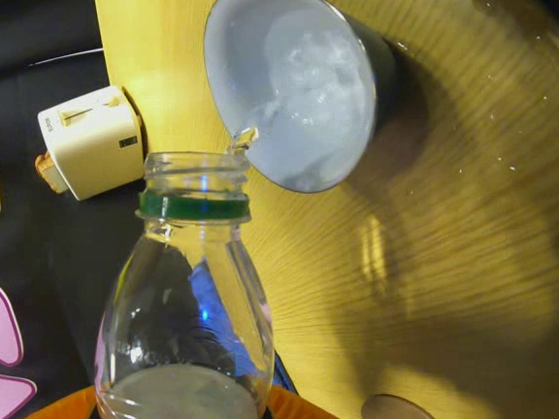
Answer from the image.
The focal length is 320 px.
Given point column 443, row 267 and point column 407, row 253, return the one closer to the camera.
Point column 443, row 267, it seems.
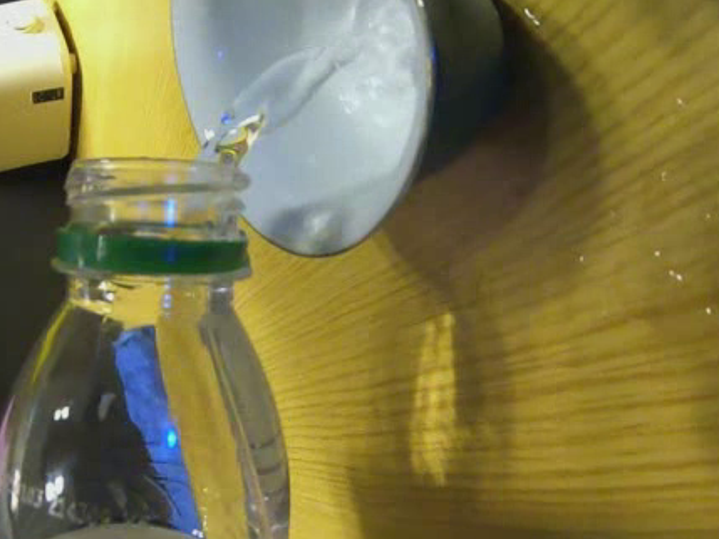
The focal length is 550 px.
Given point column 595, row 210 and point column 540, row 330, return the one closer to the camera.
Point column 595, row 210, it seems.
